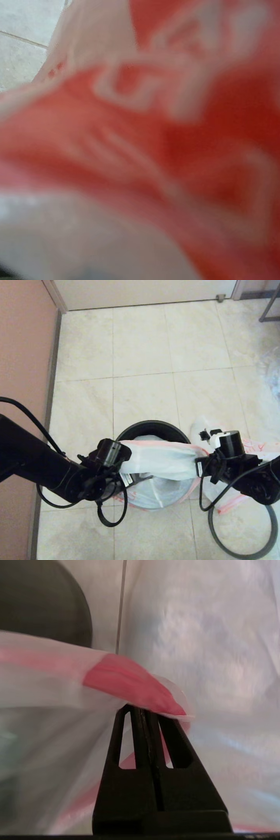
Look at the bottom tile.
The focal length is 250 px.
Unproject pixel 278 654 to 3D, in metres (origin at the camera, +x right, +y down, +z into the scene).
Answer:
(0.113, -0.038, 0.212)

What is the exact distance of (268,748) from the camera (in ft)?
0.700

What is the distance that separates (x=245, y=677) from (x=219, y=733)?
5.4cm

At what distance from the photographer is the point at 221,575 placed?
211mm

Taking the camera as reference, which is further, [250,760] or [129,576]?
[129,576]

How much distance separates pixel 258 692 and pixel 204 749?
2.70 inches

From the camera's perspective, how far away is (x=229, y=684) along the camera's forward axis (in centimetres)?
22.7

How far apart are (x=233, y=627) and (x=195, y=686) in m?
0.059

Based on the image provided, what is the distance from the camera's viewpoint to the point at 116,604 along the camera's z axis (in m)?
0.284

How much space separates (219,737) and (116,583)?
7.73 inches

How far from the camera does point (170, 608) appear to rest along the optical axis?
22.5cm

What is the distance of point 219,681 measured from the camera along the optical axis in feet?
0.750

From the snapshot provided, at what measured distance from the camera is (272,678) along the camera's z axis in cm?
21.6

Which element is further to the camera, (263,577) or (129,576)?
(129,576)

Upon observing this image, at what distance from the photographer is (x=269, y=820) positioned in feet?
0.667

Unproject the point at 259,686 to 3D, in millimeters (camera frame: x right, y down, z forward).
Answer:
(101, -11, 220)

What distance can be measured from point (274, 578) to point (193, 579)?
6.2 centimetres

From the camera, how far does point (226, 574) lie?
8.26 inches

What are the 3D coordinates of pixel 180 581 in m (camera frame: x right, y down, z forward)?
(0.035, -0.103, 0.219)

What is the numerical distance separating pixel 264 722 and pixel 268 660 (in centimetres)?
5.2
